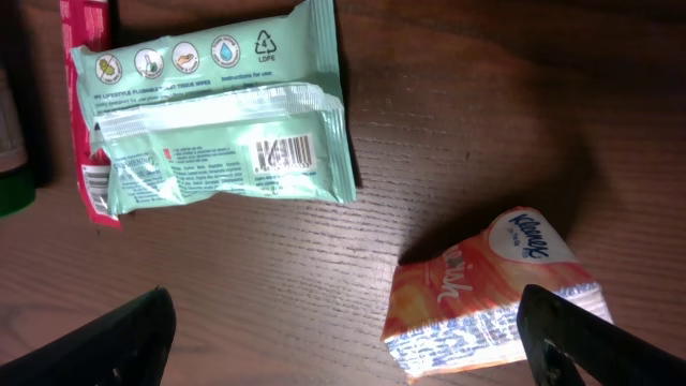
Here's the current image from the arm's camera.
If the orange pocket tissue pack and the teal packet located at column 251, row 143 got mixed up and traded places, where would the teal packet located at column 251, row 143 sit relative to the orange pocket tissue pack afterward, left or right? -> right
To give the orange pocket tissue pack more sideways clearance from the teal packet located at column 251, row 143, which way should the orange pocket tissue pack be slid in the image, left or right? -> right
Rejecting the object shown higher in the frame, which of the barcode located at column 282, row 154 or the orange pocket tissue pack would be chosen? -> the orange pocket tissue pack
